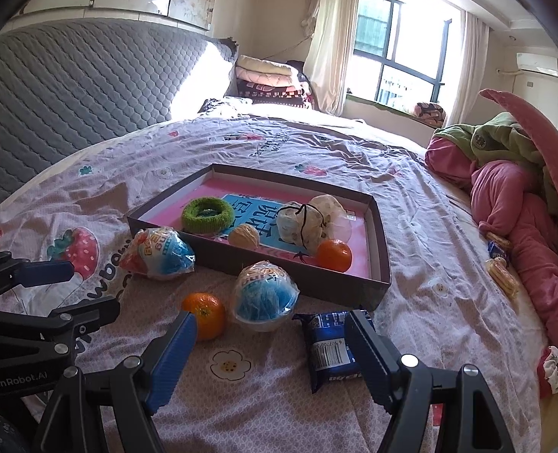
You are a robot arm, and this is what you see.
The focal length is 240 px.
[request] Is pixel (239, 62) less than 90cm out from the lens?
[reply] nope
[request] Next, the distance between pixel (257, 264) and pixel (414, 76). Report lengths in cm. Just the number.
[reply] 384.4
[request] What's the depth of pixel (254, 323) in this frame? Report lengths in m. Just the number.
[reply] 0.144
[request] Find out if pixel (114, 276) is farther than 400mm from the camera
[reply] nope
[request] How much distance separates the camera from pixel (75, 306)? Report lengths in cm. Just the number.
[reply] 8.9
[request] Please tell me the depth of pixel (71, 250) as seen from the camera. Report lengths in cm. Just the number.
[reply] 21.1
